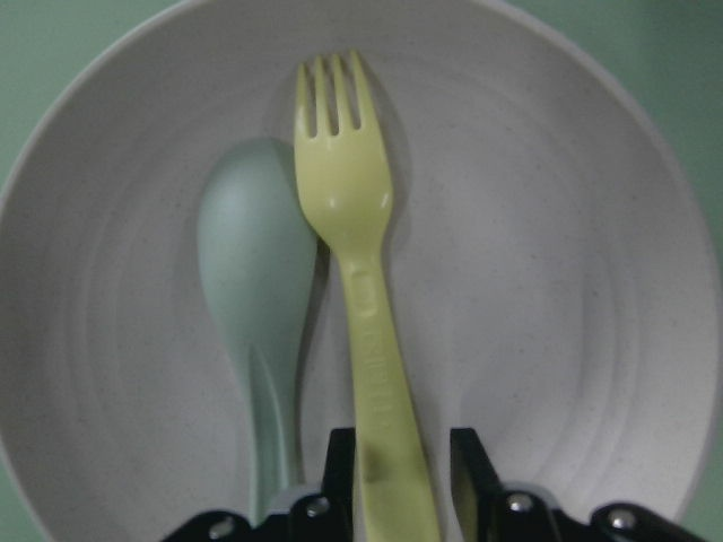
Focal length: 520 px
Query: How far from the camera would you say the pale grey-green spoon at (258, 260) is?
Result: 14.2 centimeters
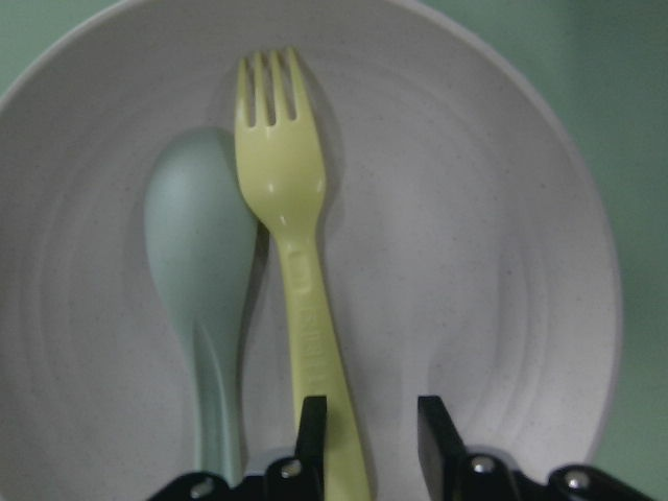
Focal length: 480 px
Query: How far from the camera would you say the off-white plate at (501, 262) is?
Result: 15.3 centimeters
